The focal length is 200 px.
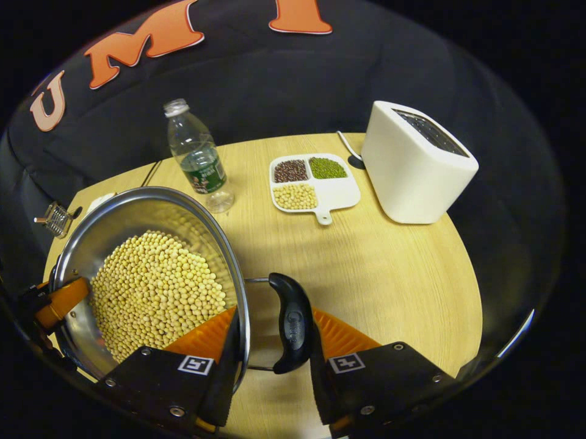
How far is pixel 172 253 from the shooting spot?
0.561 ft

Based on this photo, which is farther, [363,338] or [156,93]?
[156,93]

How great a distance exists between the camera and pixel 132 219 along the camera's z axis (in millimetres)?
160

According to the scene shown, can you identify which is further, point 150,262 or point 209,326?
point 150,262

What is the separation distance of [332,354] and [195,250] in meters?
0.164

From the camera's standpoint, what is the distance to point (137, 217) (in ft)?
0.530

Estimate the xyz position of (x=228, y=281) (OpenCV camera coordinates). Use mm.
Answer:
(-55, 61, 154)

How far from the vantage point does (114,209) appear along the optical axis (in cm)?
14.1

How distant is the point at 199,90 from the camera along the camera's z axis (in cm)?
30.7

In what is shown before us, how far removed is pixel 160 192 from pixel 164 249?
2.79 inches

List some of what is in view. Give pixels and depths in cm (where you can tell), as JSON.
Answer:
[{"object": "pot", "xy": [145, 213], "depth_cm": 16.1}, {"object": "white box-shaped appliance", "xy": [417, 164]}, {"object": "water bottle", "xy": [197, 158]}]

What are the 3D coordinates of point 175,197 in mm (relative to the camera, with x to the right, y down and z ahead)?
(-101, -22, 145)

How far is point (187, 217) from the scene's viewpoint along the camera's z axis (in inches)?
6.09

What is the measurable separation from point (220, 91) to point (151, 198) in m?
0.357

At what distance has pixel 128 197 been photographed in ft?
0.471

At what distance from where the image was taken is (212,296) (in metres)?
0.153

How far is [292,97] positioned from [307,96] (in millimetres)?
36

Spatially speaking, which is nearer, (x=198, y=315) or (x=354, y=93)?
(x=198, y=315)
